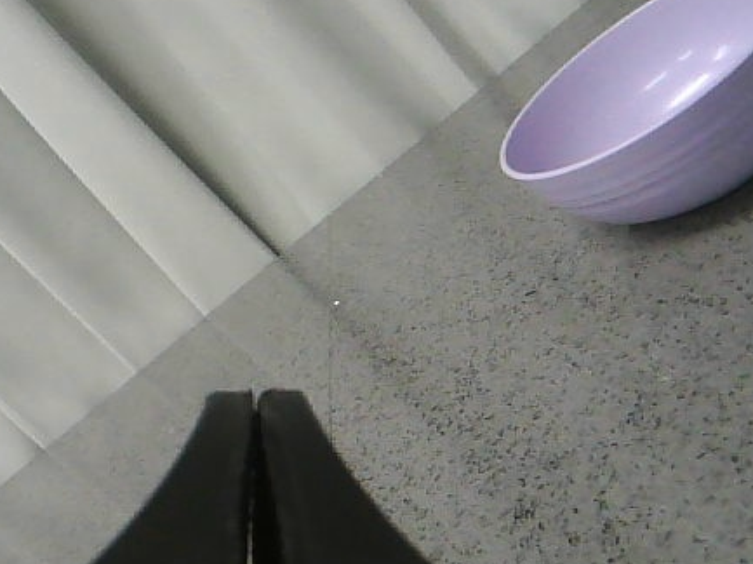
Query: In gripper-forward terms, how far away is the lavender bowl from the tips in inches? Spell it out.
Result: twelve inches
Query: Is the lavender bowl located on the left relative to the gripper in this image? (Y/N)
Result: N
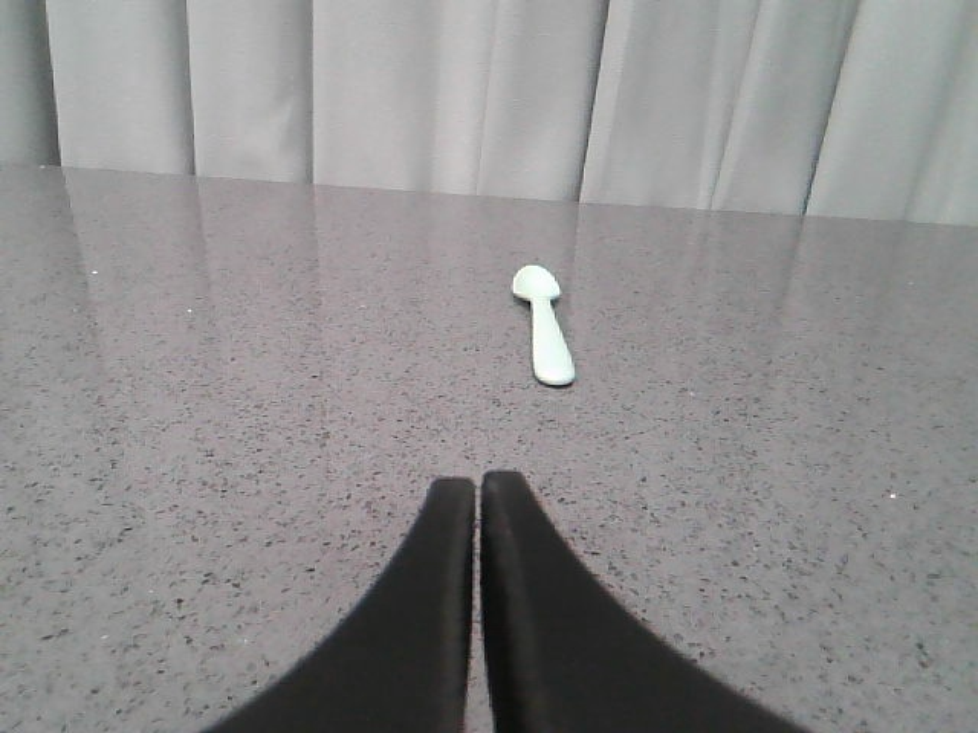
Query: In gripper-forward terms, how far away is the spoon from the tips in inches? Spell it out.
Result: fifteen inches
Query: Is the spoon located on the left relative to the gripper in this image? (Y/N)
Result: N
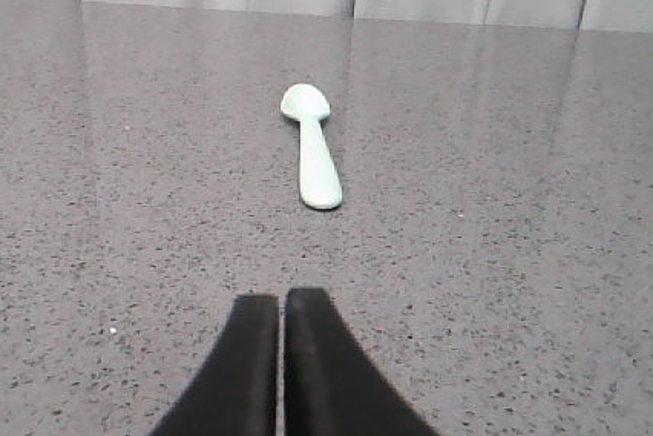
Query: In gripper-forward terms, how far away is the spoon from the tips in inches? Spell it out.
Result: fifteen inches
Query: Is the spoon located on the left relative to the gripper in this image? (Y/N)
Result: N
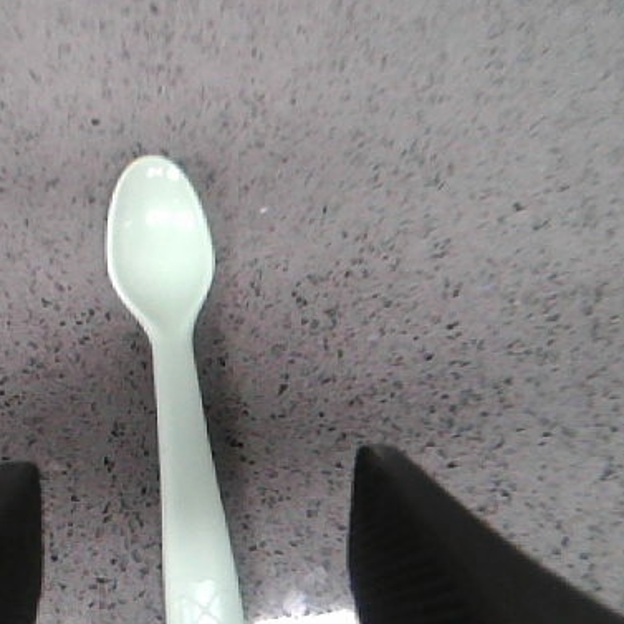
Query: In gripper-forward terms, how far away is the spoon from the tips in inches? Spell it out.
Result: six inches
